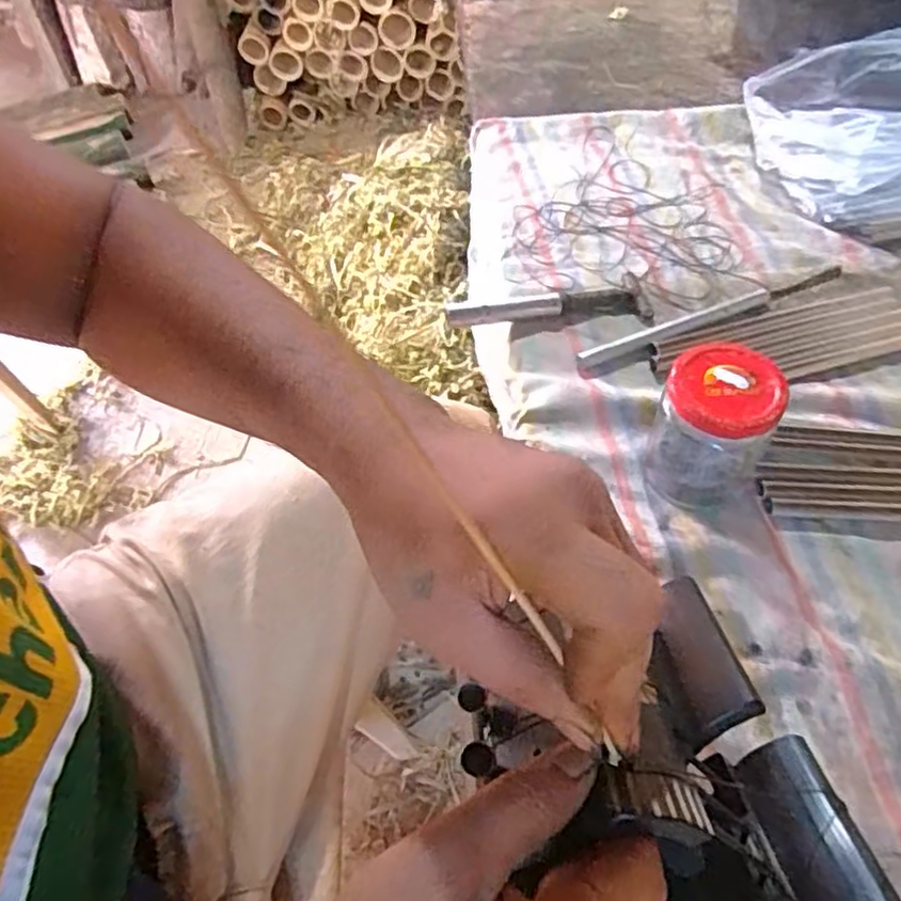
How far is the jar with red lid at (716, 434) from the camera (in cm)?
43.9
